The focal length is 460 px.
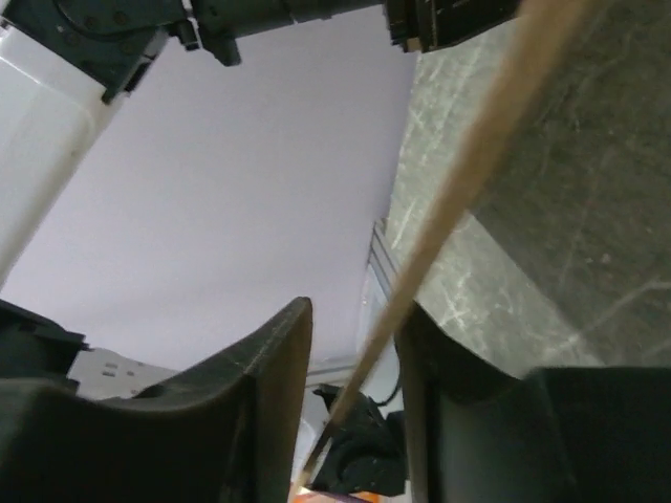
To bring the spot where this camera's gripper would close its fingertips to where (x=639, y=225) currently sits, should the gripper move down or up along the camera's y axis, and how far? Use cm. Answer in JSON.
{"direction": "up", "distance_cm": 3.2}

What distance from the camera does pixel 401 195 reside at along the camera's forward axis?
0.539 m

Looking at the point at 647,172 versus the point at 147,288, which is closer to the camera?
the point at 647,172

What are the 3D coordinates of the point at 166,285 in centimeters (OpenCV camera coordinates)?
(-22.1, 4.5, 61.6)

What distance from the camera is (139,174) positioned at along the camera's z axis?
20.11 inches

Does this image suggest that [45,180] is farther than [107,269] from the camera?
No

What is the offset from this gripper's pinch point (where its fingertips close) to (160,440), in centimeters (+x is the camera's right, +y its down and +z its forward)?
(-2.5, 0.2, -10.0)

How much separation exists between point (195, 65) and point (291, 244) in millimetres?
255

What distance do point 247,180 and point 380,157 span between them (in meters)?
0.162

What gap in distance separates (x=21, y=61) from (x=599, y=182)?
0.313 m

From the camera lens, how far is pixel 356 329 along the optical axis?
76.4cm

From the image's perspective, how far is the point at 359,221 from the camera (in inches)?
24.56

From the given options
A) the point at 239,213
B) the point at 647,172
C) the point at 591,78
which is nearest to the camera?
the point at 647,172

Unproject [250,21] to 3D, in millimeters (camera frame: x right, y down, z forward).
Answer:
(-49, -133, 266)

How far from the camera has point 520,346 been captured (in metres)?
0.337

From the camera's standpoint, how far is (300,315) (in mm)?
129

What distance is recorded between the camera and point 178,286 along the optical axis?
0.621m

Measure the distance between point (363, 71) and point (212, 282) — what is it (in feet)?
1.111

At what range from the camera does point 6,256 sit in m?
0.274

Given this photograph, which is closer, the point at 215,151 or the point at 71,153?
the point at 71,153

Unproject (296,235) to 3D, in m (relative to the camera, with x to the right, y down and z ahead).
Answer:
(-0.051, -0.022, 0.614)

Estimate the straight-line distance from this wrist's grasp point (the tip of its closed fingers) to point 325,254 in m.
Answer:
0.499

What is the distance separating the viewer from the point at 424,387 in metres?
0.084

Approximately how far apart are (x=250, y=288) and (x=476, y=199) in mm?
378

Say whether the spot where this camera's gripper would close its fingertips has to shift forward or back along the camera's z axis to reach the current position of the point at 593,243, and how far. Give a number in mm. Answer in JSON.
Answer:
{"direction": "forward", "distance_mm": 109}

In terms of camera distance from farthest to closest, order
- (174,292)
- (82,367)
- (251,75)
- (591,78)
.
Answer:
(174,292) > (251,75) > (82,367) > (591,78)

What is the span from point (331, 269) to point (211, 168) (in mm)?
232
